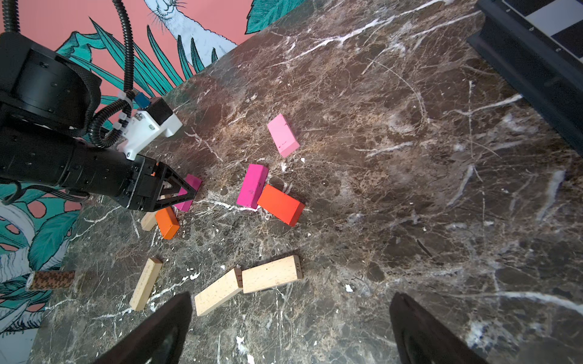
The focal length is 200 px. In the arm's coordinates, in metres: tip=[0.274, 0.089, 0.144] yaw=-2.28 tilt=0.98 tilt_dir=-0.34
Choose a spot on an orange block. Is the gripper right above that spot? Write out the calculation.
Orange block: at (282, 205)
Where the gripper would land: (354, 294)
Gap right in the image ≈ -0.074 m
Gap up in the image ≈ 0.094 m
Image right, in the arm's axes = (cos(yaw), sin(yaw)) = (cos(-2.28), sin(-2.28)) = (-0.651, -0.759)
Image up, in the arm's axes = (-sin(yaw), cos(yaw)) = (0.759, -0.651)
Move = gap right * image right + gap up * image up = -0.074 * (-0.651, -0.759) + 0.094 * (0.759, -0.651) = (0.120, -0.005) m
New position = tip + move = (0.274, 0.089) + (0.120, -0.005) = (0.394, 0.084) m
Distance to move = sqrt(0.120^2 + (-0.005)^2) = 0.120 m
Lined up (within 0.02 m)? 0.120 >= 0.02, so no
